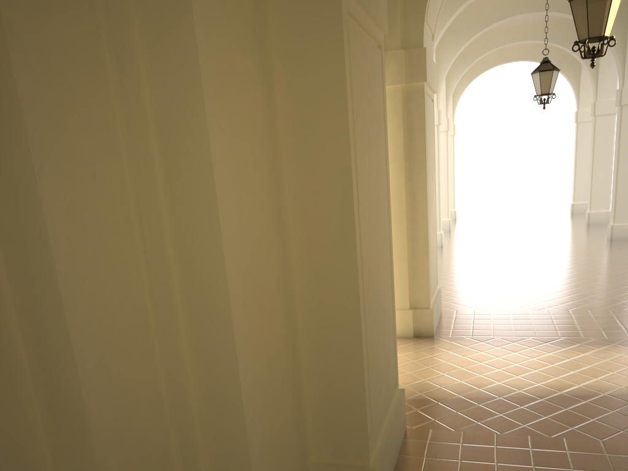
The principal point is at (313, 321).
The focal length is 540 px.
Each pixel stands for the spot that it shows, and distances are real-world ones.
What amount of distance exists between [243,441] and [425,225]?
554 centimetres

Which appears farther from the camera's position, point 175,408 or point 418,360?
point 418,360

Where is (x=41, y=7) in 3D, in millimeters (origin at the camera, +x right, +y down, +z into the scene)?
(-1031, -1186, 2031)

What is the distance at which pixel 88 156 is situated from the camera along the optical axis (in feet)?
7.45

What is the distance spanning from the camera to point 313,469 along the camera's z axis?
405 cm

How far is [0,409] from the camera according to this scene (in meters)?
2.16

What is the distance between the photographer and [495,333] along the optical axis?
8.02m

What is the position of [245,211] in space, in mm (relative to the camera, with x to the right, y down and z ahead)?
(-376, -602, 2957)

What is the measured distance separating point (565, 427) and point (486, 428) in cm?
72

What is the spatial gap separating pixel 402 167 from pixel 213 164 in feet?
17.7

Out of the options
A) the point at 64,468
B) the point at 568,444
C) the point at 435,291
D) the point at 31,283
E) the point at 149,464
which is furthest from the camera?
the point at 435,291

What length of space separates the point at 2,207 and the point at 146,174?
2.28ft

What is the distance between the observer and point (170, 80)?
255 centimetres

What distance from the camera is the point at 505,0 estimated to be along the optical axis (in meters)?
14.3

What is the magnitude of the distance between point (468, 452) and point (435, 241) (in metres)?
4.80

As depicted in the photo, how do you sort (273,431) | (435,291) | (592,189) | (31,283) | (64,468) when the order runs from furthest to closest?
1. (592,189)
2. (435,291)
3. (273,431)
4. (64,468)
5. (31,283)

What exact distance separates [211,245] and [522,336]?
617cm

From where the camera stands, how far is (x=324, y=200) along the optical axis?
138 inches

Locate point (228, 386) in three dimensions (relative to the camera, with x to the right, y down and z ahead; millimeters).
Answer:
(-467, 358, 2934)

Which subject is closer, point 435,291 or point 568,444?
point 568,444

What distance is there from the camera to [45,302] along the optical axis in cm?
217

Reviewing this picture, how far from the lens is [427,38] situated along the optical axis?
7454 millimetres
